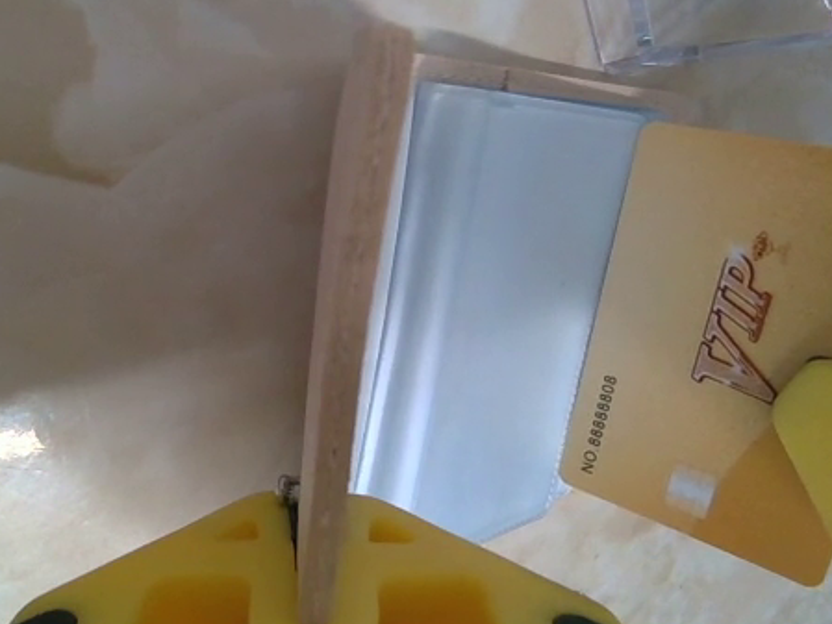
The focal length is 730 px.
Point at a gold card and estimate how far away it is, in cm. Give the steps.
Pixel: (762, 258)
Edge pixels: (704, 539), (799, 145)
Apparent span = √((799 - 704)² + (539 - 145)²) = 405 px
Physical span ≈ 8.3 cm
Depth = focal length · physical span / apparent span = 730 · 8.3 / 405 = 15.0 cm
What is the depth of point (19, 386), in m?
0.107
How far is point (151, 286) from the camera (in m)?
0.113
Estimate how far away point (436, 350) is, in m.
0.138
